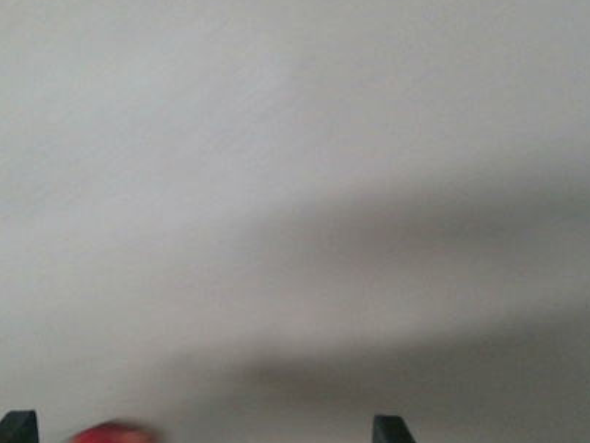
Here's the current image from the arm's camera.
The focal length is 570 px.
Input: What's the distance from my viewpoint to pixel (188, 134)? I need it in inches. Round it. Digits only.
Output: 9
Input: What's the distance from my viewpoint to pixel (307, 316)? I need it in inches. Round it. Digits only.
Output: 9
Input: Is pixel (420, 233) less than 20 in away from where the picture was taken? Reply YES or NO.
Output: YES
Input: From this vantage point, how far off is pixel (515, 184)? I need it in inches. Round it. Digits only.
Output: 9
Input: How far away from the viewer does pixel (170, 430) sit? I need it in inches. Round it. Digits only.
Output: 9
